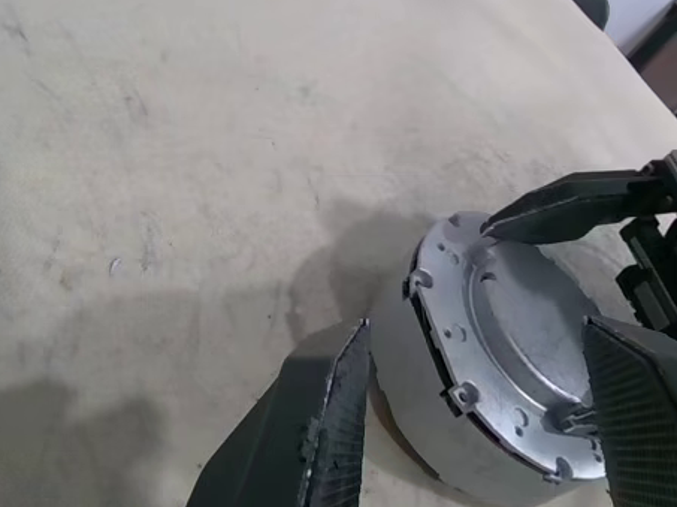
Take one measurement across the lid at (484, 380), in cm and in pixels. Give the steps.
Physical size ≈ 9.4 cm
Endpoints: (480, 212), (488, 503)
Size in the image = sqrt((488 - 480)^2 + (503 - 212)^2) = 291 px
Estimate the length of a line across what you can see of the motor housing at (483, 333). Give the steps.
Physical size ≈ 9.4 cm
Endpoints: (479, 212), (490, 504)
Size in the image = sqrt((490 - 479)^2 + (504 - 212)^2) = 292 px
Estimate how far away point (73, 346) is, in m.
0.131
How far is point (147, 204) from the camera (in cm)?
16.4
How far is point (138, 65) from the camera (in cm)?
19.4
